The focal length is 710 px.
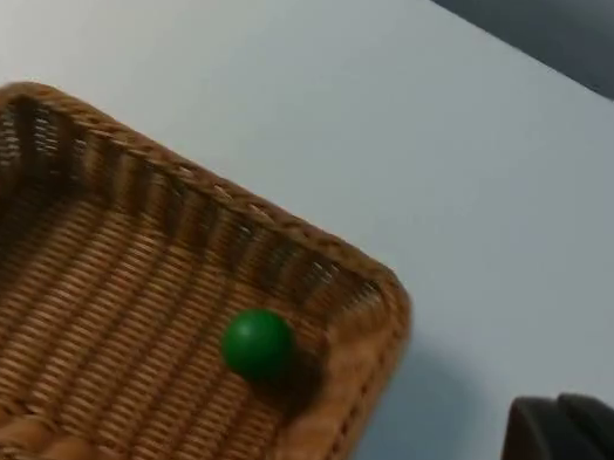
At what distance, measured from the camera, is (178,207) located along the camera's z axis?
0.444 meters

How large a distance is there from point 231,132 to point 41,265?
0.163 meters

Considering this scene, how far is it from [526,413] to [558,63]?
61.8cm

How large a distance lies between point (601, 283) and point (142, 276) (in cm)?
32.4

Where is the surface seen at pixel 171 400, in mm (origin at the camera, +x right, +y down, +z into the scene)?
(-81, 103, 424)

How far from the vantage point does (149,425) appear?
41.5 centimetres

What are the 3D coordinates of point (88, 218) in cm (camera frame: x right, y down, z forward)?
(-14.1, -0.8, 46.0)

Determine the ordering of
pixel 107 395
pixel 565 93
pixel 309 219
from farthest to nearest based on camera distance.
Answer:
pixel 565 93, pixel 309 219, pixel 107 395

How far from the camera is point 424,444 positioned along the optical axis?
1.484 feet

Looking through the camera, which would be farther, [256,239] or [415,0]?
[415,0]

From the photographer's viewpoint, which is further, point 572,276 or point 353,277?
point 572,276

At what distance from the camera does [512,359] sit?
1.595 feet

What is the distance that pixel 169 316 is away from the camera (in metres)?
0.446

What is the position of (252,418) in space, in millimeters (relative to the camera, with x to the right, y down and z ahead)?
(-33, 115, 431)

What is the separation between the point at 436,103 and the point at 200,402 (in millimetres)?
293

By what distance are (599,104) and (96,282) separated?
1.366 feet

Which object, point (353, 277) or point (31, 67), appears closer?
point (353, 277)

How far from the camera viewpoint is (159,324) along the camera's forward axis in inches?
17.40

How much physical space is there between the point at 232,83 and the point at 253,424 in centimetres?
25.3

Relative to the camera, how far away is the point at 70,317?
43.3cm

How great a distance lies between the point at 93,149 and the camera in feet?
1.430

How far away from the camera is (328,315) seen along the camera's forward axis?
46.3 cm

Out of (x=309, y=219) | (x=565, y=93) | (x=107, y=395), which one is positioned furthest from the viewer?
(x=565, y=93)
